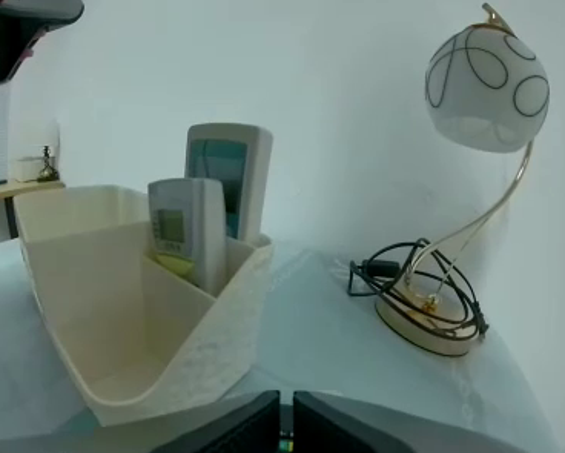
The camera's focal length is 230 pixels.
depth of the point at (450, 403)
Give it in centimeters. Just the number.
14.0

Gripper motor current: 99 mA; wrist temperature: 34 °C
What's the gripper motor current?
The gripper motor current is 99 mA.

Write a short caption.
A table holds a cream organizer with two remote-like devices beside a lamp with a coiled black cable.

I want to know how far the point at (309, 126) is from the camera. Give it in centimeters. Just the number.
47.3

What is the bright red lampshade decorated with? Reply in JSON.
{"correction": "The lampshade is white, not red.", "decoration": "dark curved lines"}

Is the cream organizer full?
No, it has empty space in its compartments.

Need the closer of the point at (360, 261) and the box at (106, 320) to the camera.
box at (106, 320)

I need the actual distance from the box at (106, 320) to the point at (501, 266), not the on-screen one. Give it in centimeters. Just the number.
56.6

